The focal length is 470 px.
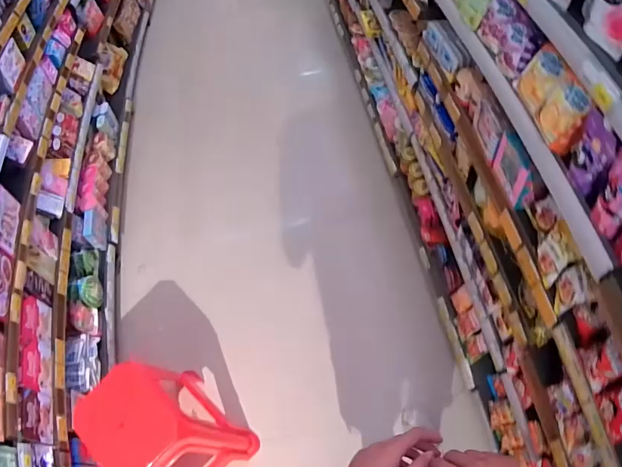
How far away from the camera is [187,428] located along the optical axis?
1.16 m

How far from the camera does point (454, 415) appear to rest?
1.45 meters

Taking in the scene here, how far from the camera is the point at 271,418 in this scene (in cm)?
153.8

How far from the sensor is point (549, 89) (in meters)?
0.69

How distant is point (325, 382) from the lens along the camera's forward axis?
1590mm

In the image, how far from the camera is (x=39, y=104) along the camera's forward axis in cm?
152.7

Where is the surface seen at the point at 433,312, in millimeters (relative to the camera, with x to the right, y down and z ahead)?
(434, 287, 1608)

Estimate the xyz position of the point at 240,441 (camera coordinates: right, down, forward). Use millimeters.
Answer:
(-265, 721, 1489)

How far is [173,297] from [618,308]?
65.83 inches

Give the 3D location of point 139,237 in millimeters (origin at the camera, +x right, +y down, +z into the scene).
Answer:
(-819, 32, 2105)

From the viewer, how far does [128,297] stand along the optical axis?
1930 mm

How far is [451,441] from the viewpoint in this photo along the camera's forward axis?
136.2 centimetres

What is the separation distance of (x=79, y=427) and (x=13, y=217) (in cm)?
66.7

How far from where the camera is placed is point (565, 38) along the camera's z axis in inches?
21.98
